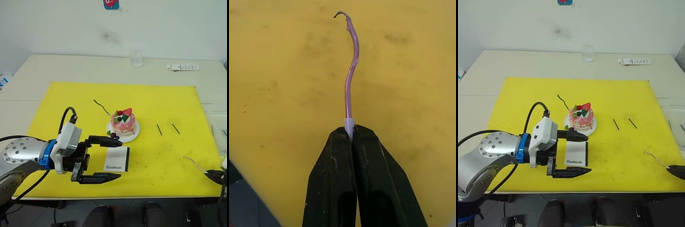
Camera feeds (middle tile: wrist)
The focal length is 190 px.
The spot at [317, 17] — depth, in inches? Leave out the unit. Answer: 5.7
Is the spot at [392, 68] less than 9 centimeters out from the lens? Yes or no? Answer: no
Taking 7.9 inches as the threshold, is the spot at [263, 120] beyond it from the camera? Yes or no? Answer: no
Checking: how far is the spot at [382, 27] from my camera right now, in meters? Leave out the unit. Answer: 0.147
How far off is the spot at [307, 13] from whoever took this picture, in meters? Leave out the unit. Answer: 0.145
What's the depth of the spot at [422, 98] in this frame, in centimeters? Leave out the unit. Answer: 13.5
